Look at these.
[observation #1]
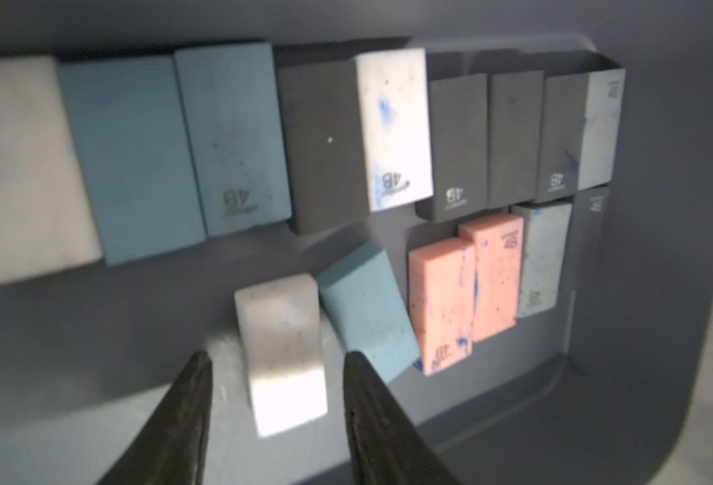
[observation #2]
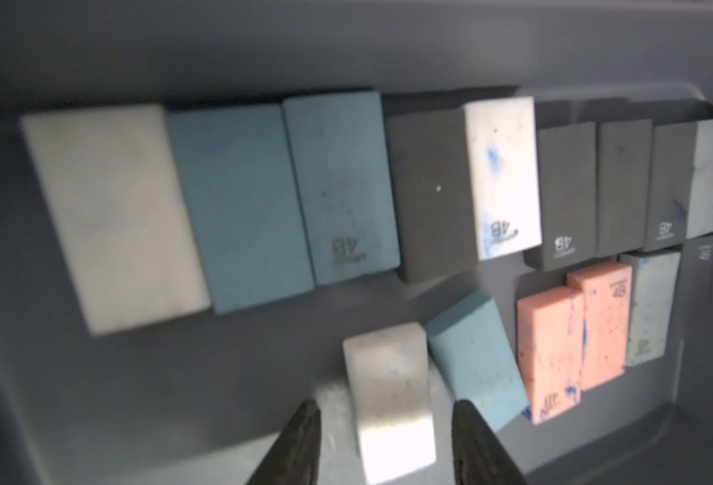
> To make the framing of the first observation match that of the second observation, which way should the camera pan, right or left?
left
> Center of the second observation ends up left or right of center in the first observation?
left
